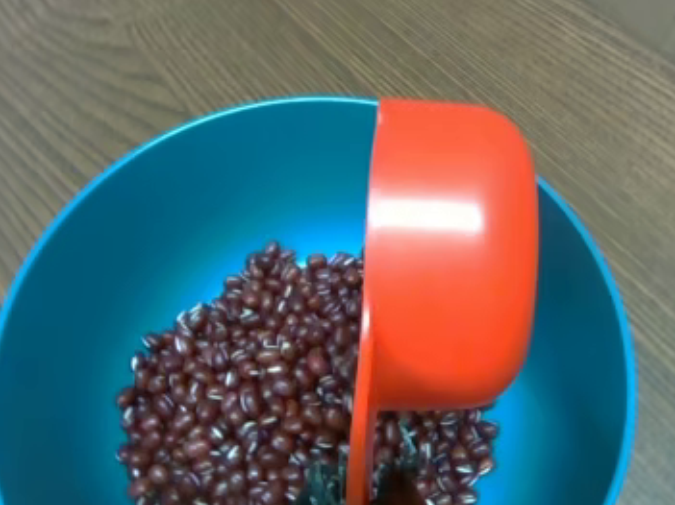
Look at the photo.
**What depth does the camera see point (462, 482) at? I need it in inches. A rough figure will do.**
roughly 8 inches

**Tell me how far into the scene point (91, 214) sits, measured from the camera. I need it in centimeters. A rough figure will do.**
roughly 19 centimeters

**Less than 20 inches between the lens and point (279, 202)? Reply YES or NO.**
YES

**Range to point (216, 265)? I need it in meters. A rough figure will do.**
roughly 0.24 meters

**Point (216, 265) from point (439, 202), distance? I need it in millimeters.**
roughly 151 millimeters

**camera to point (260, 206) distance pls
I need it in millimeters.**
roughly 233 millimeters

